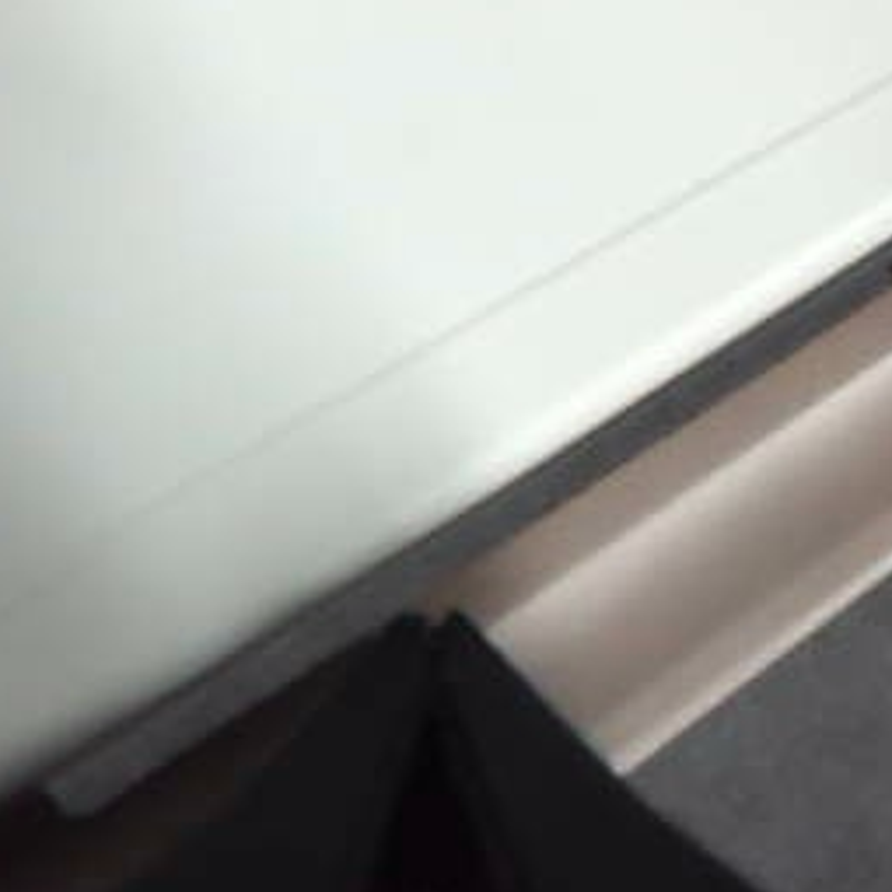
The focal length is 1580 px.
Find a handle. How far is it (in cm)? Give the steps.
Pixel: (820, 484)
Edges: (743, 389), (884, 576)
Apparent size = sqrt((884 - 743)^2 + (576 - 389)^2) = 234 px
Physical size ≈ 2.2 cm
Distance from the camera = focal length * physical size / apparent size = 1580 * 2.2 / 234 = 14.9 cm
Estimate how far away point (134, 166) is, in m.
0.138
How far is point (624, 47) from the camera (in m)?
0.153
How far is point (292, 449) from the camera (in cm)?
13.2
